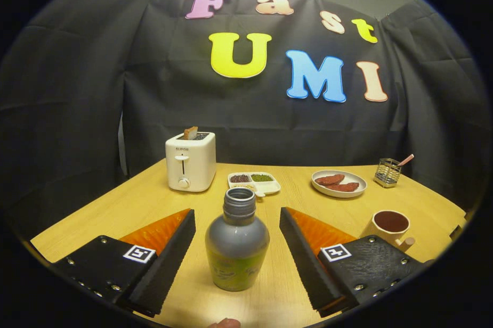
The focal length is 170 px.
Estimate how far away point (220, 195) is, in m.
0.445
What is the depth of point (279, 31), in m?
0.735
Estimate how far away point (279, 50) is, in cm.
74.8
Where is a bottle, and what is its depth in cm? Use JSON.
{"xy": [236, 235], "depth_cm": 11.9}
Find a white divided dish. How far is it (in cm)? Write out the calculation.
Pixel: (263, 187)
Edges: (229, 185), (279, 183)
Apparent size = √((279 − 229)² + (185 − 183)²) = 50 px
Actual size ≈ 15.5 cm
Depth = focal length × actual size / apparent size = 170 × 15.5 / 50 = 52.7 cm
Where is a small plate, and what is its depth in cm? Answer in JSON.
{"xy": [326, 172], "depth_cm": 56.2}
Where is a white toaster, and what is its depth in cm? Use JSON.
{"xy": [189, 154], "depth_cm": 41.3}
